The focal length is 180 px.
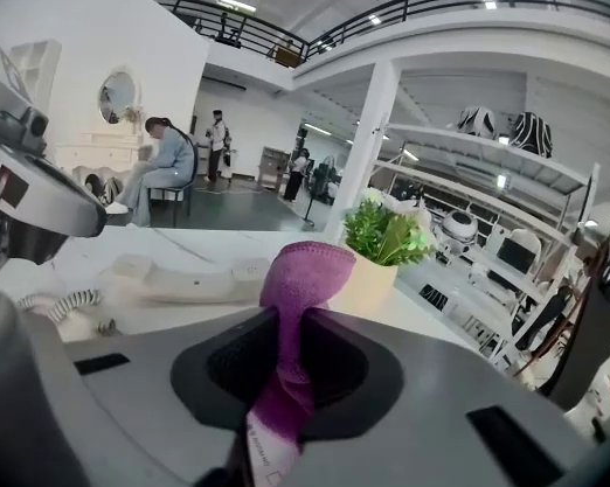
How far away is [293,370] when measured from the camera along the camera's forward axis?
10.9cm

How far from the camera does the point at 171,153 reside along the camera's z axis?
1.201m

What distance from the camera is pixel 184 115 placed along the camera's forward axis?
1381mm

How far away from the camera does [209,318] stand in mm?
185

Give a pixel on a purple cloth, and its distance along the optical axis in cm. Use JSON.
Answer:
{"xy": [302, 276], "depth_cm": 10.6}

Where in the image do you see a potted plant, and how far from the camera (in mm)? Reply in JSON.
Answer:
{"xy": [383, 241], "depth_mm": 261}

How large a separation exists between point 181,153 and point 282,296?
1.829 meters

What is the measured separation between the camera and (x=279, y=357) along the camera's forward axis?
10.8 cm

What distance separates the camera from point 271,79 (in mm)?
2605

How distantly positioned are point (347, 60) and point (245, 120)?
2895mm

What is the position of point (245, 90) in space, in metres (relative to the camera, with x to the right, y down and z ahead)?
(-1.386, -3.622, 3.118)

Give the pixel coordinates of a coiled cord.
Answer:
(68, 304)

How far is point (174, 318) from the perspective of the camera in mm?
165

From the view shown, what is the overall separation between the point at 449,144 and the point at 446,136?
249 millimetres

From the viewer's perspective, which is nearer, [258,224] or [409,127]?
[409,127]

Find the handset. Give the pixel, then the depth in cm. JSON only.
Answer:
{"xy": [173, 276], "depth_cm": 18.9}

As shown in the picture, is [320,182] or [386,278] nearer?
[386,278]

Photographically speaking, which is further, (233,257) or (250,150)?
(250,150)

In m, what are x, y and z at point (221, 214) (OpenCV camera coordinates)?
(-1.224, -0.410, 2.384)

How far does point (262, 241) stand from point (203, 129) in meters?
4.514

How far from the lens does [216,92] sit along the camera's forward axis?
2.889 meters
